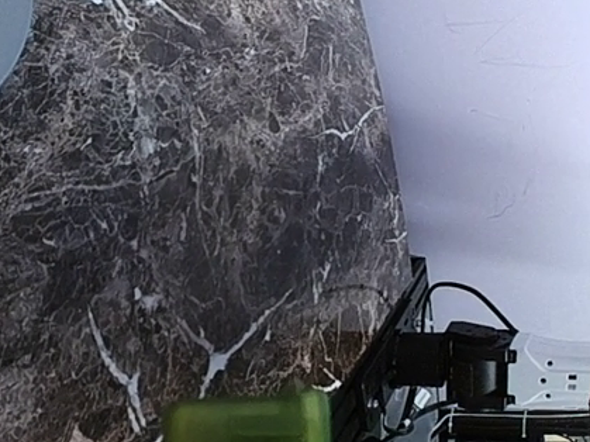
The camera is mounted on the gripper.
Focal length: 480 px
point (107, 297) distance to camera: 21.1 cm.
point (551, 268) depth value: 63.3 cm.
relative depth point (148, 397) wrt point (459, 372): -23.8 cm.
